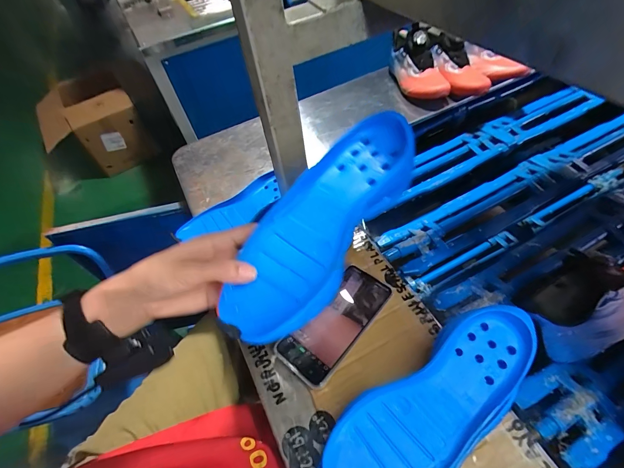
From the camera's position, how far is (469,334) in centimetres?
32.4

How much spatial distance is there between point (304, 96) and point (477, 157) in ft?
1.387

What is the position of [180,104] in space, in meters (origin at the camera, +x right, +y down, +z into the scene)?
(-0.710, -0.698, 1.722)

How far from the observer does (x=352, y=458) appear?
0.301 meters

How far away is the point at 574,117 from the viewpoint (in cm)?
70.1

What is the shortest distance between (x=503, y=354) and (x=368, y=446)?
159 millimetres

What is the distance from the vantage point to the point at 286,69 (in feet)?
1.086

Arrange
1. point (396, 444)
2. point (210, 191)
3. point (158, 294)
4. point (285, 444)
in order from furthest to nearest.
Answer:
point (210, 191)
point (285, 444)
point (396, 444)
point (158, 294)

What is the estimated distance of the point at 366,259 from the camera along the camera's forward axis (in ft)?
1.570

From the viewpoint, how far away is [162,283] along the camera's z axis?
26.6 cm

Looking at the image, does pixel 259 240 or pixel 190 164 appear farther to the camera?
pixel 190 164

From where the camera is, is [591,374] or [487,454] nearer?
[487,454]

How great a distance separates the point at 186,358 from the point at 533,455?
0.496 metres

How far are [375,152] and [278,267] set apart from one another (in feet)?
0.469

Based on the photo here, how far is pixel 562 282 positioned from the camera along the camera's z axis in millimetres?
403

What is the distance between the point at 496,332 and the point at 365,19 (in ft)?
1.137

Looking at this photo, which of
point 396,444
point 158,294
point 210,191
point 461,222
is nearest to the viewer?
point 158,294

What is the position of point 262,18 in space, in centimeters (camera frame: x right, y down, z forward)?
(-4.5, -19.5, 29.1)

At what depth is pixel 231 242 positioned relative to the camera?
296 mm

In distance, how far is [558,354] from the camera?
397 millimetres

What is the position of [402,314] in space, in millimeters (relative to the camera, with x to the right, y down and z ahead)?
(119, 107, 422)

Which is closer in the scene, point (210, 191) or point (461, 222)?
point (461, 222)

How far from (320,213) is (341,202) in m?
0.022
